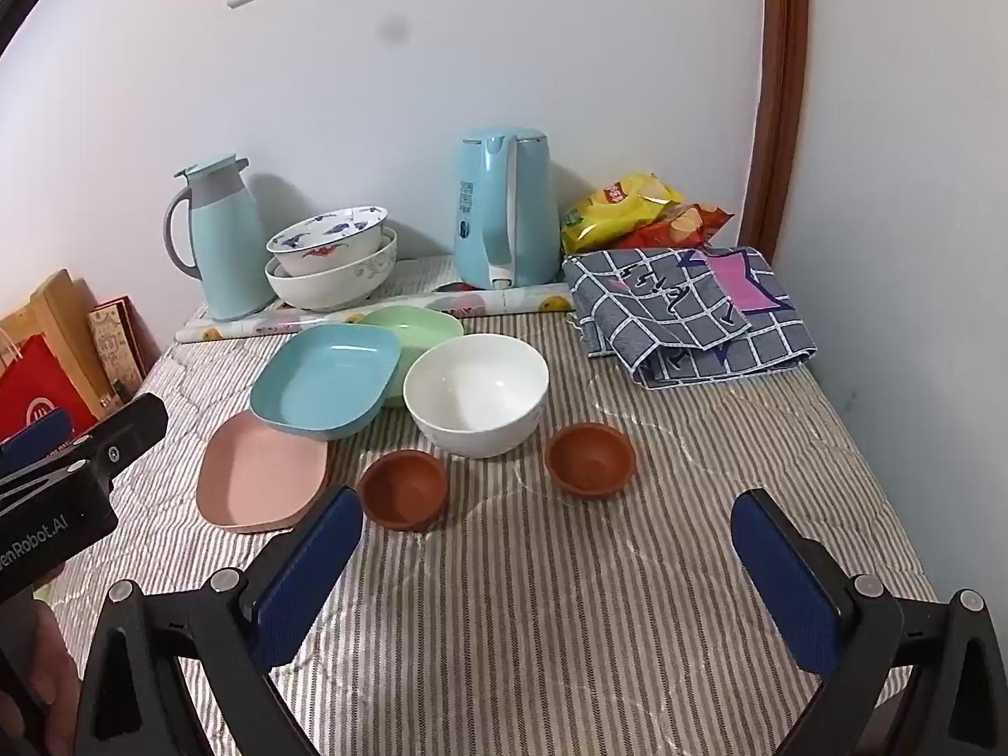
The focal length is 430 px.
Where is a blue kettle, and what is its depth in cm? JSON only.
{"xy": [505, 242], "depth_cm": 46.6}
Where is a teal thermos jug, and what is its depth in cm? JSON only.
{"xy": [227, 233], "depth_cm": 46.5}
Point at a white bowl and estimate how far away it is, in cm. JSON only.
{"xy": [474, 392], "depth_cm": 40.1}
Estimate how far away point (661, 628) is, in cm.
24.9
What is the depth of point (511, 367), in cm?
39.4
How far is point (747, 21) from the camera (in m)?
0.467
